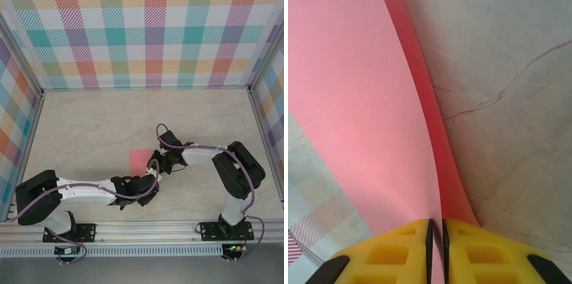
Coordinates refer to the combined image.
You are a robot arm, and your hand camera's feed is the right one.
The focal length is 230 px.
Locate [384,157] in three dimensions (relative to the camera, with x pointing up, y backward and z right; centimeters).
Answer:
(-0.7, -10.0, -2.0)

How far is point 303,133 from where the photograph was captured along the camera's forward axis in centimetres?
16.7

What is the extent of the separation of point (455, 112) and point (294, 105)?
0.113 m

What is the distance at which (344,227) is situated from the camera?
0.224 m

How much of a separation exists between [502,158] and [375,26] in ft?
0.178

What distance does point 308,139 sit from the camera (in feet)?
0.546

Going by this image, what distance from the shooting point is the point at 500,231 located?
87 mm

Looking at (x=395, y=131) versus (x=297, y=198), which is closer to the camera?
(x=395, y=131)

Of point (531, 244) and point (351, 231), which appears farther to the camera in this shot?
point (351, 231)

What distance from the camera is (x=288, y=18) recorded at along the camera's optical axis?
0.318 ft

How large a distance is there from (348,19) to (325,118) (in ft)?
0.195

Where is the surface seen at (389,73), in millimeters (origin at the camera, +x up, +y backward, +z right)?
(22, -73, -13)

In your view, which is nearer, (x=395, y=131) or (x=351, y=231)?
(x=395, y=131)

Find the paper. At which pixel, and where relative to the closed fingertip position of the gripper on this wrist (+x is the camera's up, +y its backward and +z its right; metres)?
(353, 106), offset (0.050, -0.003, -0.034)

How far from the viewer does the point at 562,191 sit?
0.207 feet

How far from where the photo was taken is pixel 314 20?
8.4 centimetres

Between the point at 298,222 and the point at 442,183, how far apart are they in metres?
0.409

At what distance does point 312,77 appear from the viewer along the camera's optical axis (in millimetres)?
106
